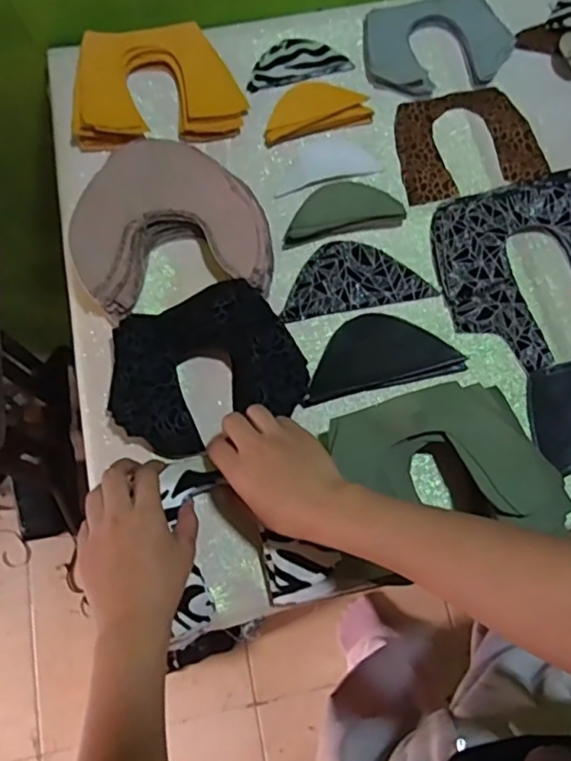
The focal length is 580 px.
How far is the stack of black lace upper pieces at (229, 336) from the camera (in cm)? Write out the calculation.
Opposite edges: (107, 409), (290, 334)
True size ≈ 17.5 cm
Size in pixels = √((290 - 107)² + (409 - 334)²) = 198 px
Depth = focal length · true size / size in pixels = 580 · 17.5 / 198 = 51.3 cm
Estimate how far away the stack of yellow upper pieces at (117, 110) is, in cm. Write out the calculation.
Opposite edges: (72, 102), (248, 101)
True size ≈ 18.1 cm
Size in pixels = √((248 - 72)² + (102 - 101)²) = 176 px
Depth = focal length · true size / size in pixels = 580 · 18.1 / 176 = 59.6 cm
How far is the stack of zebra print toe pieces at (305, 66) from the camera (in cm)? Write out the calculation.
Opposite edges: (246, 89), (353, 63)
True size ≈ 12.0 cm
Size in pixels = √((353 - 246)² + (89 - 63)²) = 110 px
Depth = focal length · true size / size in pixels = 580 · 12.0 / 110 = 63.3 cm
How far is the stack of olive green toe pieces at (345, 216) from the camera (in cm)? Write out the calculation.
Opposite edges: (283, 238), (406, 212)
True size ≈ 12.3 cm
Size in pixels = √((406 - 283)² + (238 - 212)²) = 126 px
Depth = focal length · true size / size in pixels = 580 · 12.3 / 126 = 56.6 cm
